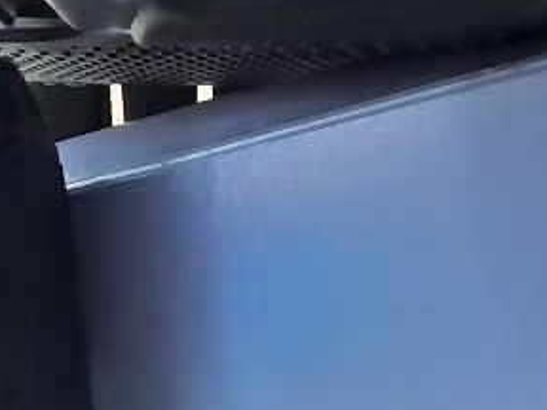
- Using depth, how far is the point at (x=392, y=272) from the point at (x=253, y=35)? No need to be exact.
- The distance is about 3cm.
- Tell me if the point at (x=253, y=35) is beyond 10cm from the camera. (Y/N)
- N
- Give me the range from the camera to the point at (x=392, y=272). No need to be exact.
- 7cm.
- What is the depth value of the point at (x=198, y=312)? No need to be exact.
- Somewhere near 7cm.
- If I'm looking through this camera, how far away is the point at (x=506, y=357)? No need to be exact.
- The point at (x=506, y=357) sits about 7cm away.
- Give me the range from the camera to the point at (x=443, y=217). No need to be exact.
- That's 7cm.
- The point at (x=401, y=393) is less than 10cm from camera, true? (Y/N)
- Y
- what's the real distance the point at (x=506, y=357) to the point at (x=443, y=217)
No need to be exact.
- That's roughly 2cm.
